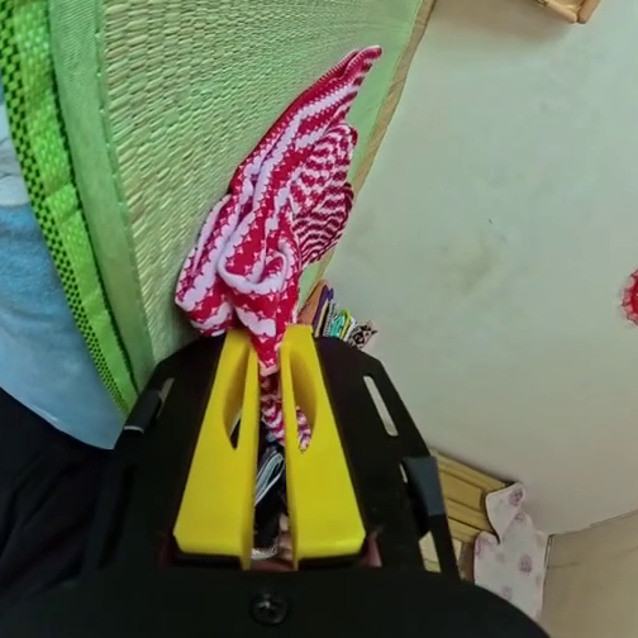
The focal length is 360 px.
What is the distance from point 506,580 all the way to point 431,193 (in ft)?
7.509

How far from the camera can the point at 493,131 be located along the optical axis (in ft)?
3.165

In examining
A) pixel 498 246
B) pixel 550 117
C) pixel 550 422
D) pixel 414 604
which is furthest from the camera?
pixel 550 422

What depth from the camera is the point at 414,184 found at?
1.195 m

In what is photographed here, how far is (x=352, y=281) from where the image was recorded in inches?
62.84

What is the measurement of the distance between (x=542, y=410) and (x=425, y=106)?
5.261ft

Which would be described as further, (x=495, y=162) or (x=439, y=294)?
(x=439, y=294)

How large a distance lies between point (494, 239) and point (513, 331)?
460 millimetres

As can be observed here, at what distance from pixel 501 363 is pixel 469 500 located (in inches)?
42.10

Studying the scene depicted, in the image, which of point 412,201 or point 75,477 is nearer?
point 75,477

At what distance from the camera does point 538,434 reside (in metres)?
1.850

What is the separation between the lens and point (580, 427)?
168.8cm

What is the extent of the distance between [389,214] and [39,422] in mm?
1266

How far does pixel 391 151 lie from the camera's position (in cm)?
114.0

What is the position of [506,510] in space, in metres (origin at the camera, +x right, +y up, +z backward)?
(1.316, -1.258, -2.044)

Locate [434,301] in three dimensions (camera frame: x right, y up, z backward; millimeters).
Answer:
(501, 76, -1512)

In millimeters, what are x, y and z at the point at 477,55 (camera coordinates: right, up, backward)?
(476, 751, -818)

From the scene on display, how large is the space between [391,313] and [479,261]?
0.481 m

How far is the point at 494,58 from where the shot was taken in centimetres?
80.5

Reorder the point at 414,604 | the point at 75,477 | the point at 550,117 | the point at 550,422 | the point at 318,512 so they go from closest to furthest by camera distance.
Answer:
1. the point at 414,604
2. the point at 318,512
3. the point at 75,477
4. the point at 550,117
5. the point at 550,422

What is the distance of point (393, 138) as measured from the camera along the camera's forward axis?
43.64 inches

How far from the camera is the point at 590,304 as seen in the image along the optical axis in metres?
1.218

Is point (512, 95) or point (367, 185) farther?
point (367, 185)
